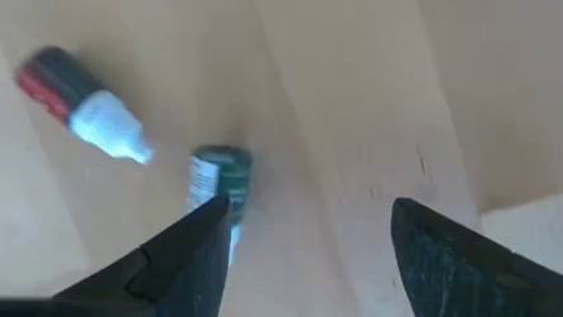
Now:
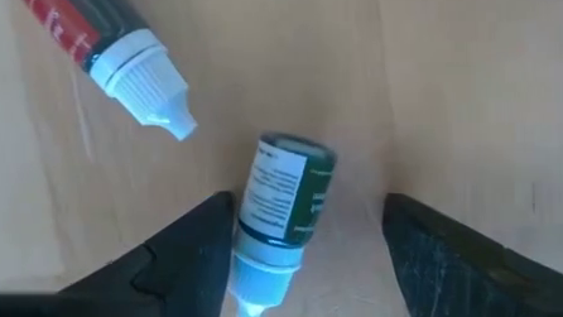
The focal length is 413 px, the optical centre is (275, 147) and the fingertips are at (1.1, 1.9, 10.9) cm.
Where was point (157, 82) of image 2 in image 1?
[118, 126]
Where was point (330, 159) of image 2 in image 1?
[242, 162]
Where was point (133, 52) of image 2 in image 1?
[95, 108]
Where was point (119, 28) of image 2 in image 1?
[82, 94]
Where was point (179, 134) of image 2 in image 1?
[141, 159]
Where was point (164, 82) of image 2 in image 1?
[123, 125]
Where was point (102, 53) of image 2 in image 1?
[75, 113]
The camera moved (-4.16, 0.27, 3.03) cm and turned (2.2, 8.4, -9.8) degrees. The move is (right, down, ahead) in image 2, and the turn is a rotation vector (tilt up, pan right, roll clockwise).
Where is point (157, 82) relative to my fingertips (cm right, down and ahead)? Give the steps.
In image 1: (118, 126)
Lens distortion: small
With the camera's turn undone = (118, 126) rotated by (-2.2, -8.4, 9.8) degrees = (50, 107)
Disparity in x = 50 - 157 = -107 px
Pixels from centre = 50 - 275 = -225 px
Depth = (focal length * move right - pixels from centre * move ahead) / disparity = (413 * (-4.16) - (-225) * 3.03) / (-107) = (-1718.08 - (-681.75)) / (-107) = -1036.33 / (-107) = 9.7 cm
Right of the camera = (x - centre x) * depth / focal length = (157 - 275) * 9.7 / 413 = -2.8 cm
Down from the camera = (y - centre y) * depth / focal length = (82 - 147) * 9.7 / 413 = -1.5 cm
Offset = (right, down, depth) - fingertips = (-2.8, -1.5, 9.7) - (1.1, 1.9, 10.9) = (-3.9, -3.4, -1.2) cm
Between the fingers? no
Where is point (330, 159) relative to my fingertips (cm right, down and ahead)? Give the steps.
In image 1: (242, 162)
Lens distortion: small
With the camera's turn undone = (242, 162) rotated by (-2.2, -8.4, 9.8) degrees = (177, 167)
Disparity in x = 177 - 330 = -153 px
Pixels from centre = 177 - 275 = -98 px
Depth = (focal length * move right - pixels from centre * move ahead) / disparity = (413 * (-4.16) - (-98) * 3.03) / (-153) = (-1718.08 - (-296.94)) / (-153) = -1421.14 / (-153) = 9.3 cm
Right of the camera = (x - centre x) * depth / focal length = (330 - 275) * 9.3 / 413 = 1.2 cm
Down from the camera = (y - centre y) * depth / focal length = (159 - 147) * 9.3 / 413 = 0.3 cm
Offset = (right, down, depth) - fingertips = (1.2, 0.3, 9.3) - (1.1, 1.9, 10.9) = (0.1, -1.6, -1.6) cm
Between the fingers? no
